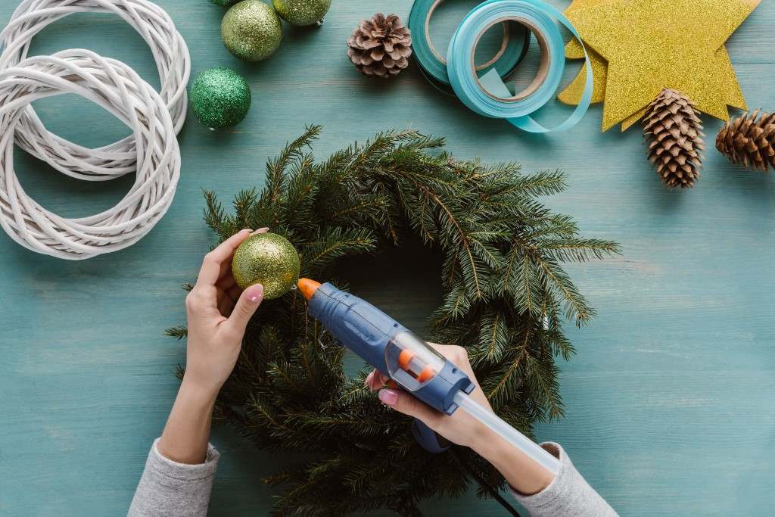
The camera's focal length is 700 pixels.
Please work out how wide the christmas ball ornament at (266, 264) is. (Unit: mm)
54 mm.
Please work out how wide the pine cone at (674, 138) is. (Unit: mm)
69 mm.
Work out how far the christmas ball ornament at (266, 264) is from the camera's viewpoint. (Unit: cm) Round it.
57 cm.
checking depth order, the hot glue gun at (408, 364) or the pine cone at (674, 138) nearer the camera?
The hot glue gun.
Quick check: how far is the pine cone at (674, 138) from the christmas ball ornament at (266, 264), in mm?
507 mm.
